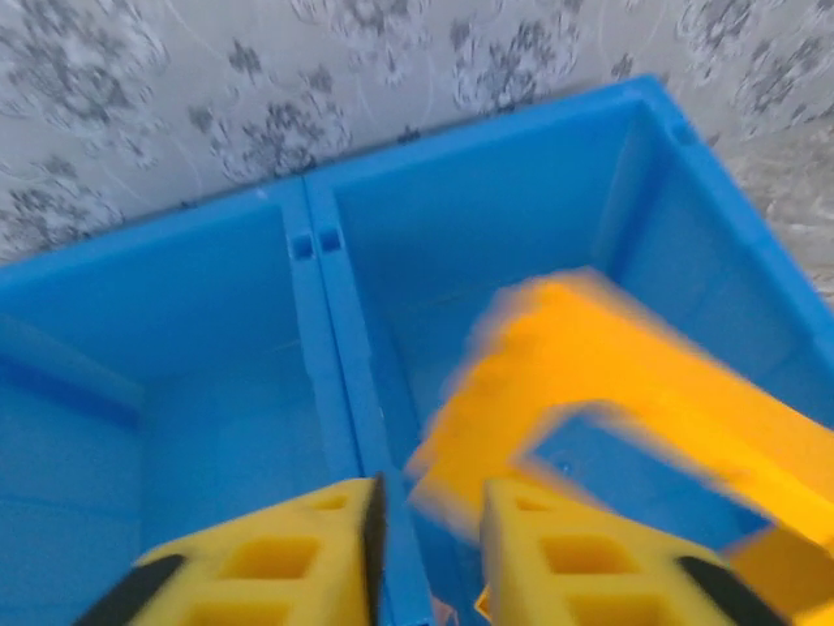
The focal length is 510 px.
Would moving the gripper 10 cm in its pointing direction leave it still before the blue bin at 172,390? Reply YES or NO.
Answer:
YES
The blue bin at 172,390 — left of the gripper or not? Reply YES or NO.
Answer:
YES
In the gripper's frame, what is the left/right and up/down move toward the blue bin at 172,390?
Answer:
left: 14.7 cm and down: 9.4 cm
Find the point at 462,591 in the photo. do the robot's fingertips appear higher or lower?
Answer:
higher
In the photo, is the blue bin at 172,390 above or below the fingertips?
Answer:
above
